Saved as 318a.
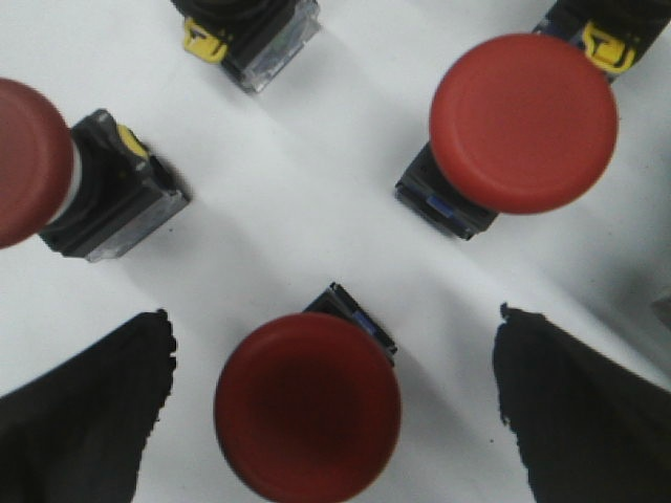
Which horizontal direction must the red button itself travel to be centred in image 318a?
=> left
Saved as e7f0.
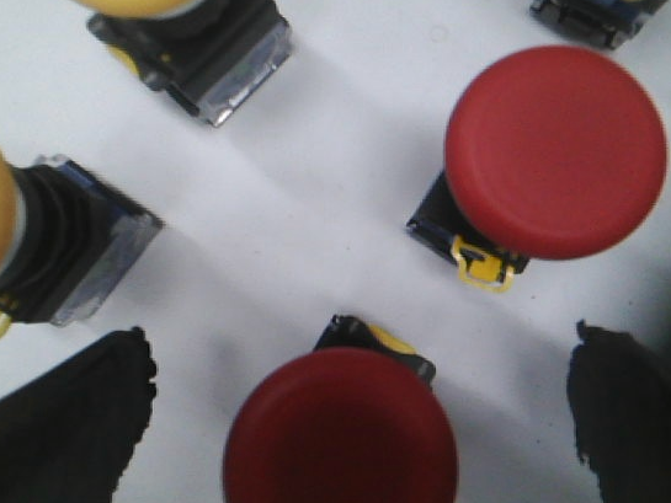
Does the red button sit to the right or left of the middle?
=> right
